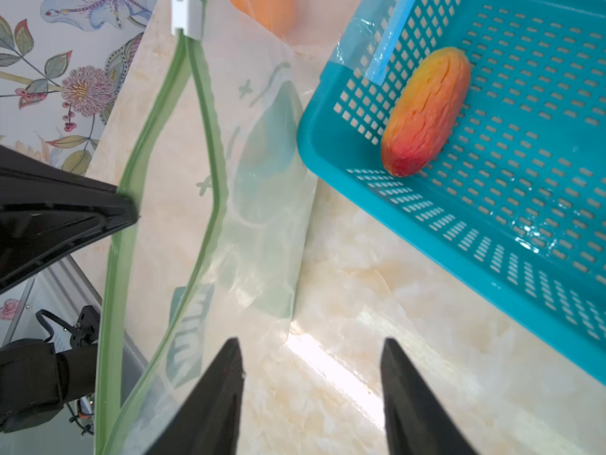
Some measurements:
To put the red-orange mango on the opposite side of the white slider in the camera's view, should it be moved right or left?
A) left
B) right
A) left
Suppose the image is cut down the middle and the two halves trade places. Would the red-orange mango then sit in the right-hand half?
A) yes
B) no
B) no
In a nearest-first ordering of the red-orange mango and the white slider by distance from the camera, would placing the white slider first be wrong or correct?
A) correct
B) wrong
A) correct
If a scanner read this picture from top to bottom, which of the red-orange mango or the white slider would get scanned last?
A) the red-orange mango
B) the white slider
A) the red-orange mango
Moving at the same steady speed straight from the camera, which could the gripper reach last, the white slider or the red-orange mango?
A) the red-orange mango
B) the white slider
A) the red-orange mango
